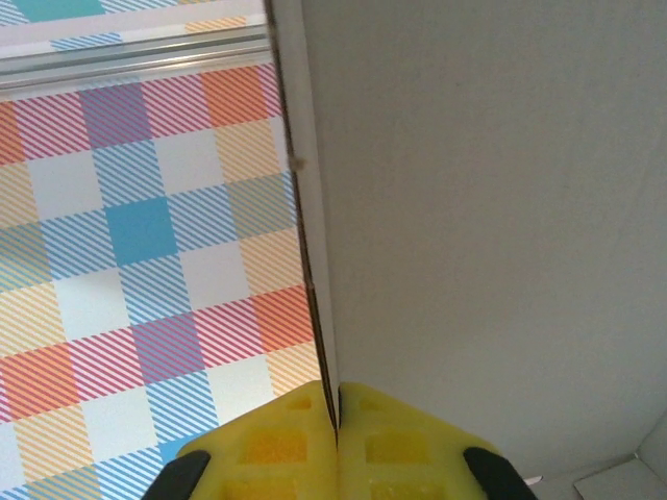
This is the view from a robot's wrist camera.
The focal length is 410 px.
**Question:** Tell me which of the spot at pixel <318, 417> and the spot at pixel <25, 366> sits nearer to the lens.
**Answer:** spot at pixel <318, 417>

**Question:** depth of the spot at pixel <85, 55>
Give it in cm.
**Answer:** 56.9

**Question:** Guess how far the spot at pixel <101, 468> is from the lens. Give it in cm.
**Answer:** 56.8

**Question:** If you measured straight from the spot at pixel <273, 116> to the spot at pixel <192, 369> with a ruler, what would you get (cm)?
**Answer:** 40.0

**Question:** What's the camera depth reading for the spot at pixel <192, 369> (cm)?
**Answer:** 59.5

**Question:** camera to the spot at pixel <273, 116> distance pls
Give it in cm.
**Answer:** 63.4

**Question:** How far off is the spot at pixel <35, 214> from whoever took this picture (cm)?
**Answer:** 57.3

